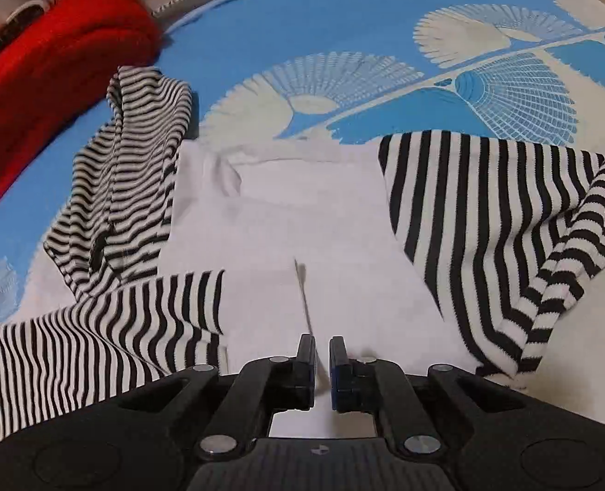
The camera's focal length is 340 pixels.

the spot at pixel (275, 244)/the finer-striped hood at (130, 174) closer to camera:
the spot at pixel (275, 244)
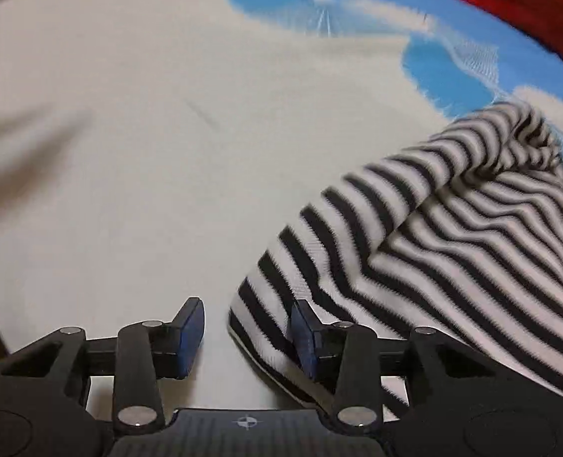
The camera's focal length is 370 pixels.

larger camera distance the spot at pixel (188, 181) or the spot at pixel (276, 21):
the spot at pixel (276, 21)
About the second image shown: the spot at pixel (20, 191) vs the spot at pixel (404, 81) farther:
the spot at pixel (404, 81)
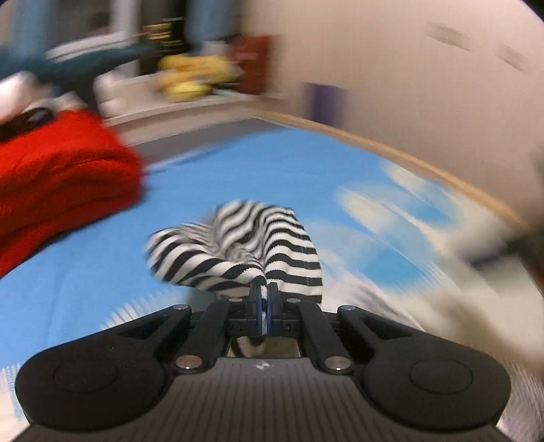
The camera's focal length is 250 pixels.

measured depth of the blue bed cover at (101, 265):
401 mm
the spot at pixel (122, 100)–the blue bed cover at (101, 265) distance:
831 mm
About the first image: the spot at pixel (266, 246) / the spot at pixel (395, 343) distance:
120 mm
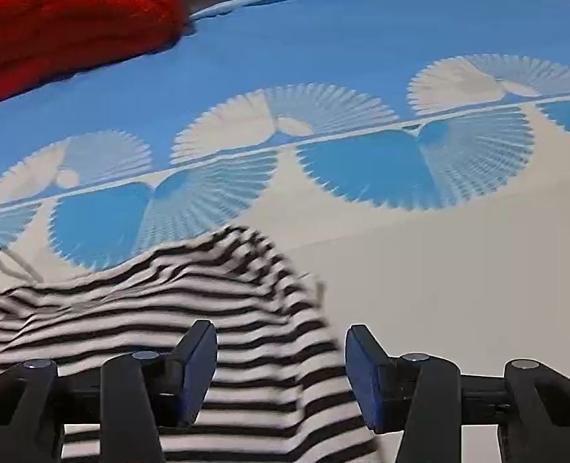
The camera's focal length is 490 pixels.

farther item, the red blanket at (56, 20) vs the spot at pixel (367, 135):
the red blanket at (56, 20)
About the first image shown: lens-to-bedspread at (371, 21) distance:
419 mm
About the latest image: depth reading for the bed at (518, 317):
320 mm
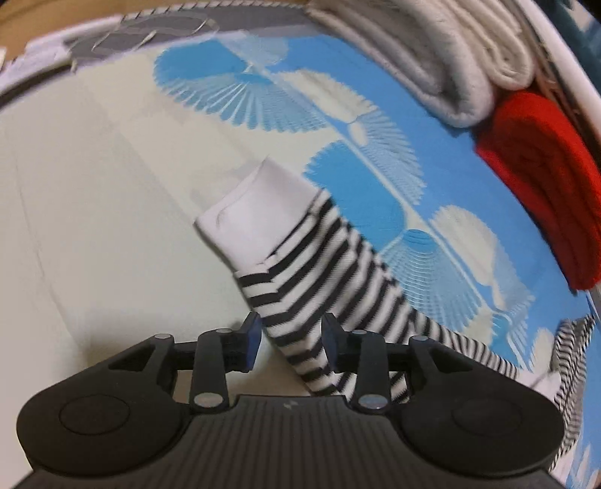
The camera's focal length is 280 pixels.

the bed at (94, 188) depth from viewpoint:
200 mm
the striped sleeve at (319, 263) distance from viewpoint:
222 mm
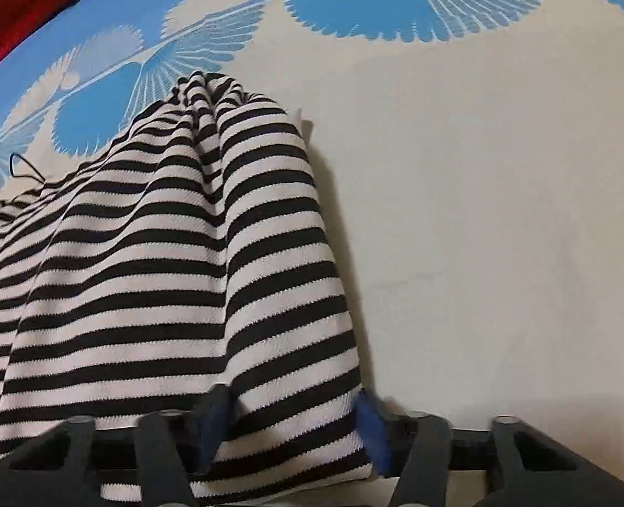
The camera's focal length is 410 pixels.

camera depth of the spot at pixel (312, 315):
129 mm
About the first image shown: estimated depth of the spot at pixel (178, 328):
248 mm
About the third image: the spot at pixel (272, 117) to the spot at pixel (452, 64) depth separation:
547 mm
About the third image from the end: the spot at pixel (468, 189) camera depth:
433 mm
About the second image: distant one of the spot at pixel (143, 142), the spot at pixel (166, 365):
the spot at pixel (143, 142)
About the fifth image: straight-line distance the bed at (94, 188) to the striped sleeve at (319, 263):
213 mm
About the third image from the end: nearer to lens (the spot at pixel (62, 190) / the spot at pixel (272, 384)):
the spot at pixel (272, 384)
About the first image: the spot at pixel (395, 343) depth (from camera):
193 mm
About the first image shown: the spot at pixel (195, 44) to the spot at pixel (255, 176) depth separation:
251 mm
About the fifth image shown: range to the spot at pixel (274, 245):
226 mm
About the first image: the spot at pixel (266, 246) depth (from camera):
261 mm
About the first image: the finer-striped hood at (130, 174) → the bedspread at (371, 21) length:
386 mm
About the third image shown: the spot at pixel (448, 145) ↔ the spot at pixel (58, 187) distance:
1367 mm
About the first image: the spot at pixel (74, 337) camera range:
276 mm
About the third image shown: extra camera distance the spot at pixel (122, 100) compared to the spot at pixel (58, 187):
497 mm
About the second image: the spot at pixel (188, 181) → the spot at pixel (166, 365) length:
169 mm
